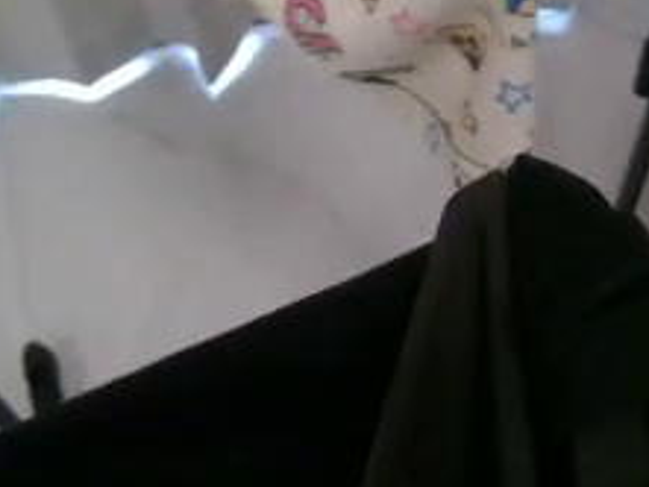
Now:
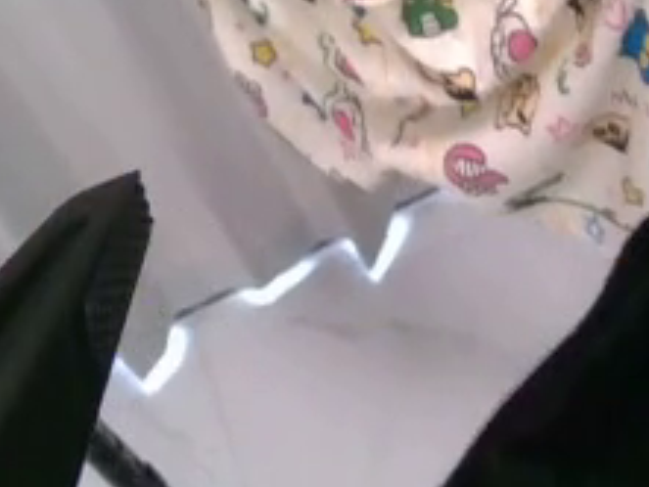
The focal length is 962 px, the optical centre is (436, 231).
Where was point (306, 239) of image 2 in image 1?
[145, 36]
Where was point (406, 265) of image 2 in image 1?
[249, 87]
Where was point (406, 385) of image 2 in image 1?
[221, 217]
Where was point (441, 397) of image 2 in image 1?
[255, 238]
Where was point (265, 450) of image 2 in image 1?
[54, 251]
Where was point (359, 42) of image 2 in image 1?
out of view
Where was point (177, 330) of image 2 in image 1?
out of view
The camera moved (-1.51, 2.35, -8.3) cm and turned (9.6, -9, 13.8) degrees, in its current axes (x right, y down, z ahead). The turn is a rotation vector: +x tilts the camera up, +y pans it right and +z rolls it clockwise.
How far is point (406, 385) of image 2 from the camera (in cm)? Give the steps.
Same point in image 1: (221, 217)
Lens distortion: small
Without the rotation = (221, 217) rotated by (-9.6, 9, -13.8) degrees = (395, 410)
Disparity in y = 410 - 385 = 25 px
Pixels from centre = 410 - 231 = 179 px
Depth = (focal length * move down - pixels from centre * move ahead) / disparity = (962 * 2.35 - 179 * (-8.3)) / 25 = (2260.7 - (-1485.7)) / 25 = 3746.4 / 25 = 149.9 cm
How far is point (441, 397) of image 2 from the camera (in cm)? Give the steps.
Same point in image 1: (255, 238)
Lens distortion: small
Without the rotation = (255, 238) rotated by (-9.6, 9, -13.8) degrees = (432, 423)
Disparity in y = 423 - 397 = 26 px
Pixels from centre = 423 - 231 = 192 px
Depth = (focal length * move down - pixels from centre * move ahead) / disparity = (962 * 2.35 - 192 * (-8.3)) / 26 = (2260.7 - (-1593.6)) / 26 = 3854.3 / 26 = 148.2 cm
